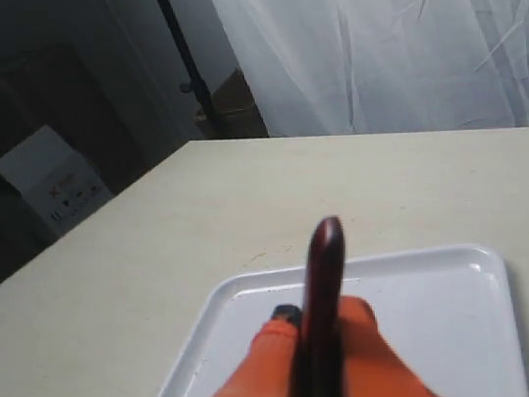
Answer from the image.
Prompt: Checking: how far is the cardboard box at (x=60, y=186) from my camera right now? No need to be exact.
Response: 1343 millimeters

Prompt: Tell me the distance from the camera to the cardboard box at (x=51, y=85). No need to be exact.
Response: 1518 millimeters

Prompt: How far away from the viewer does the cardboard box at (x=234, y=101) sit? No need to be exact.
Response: 957 millimeters

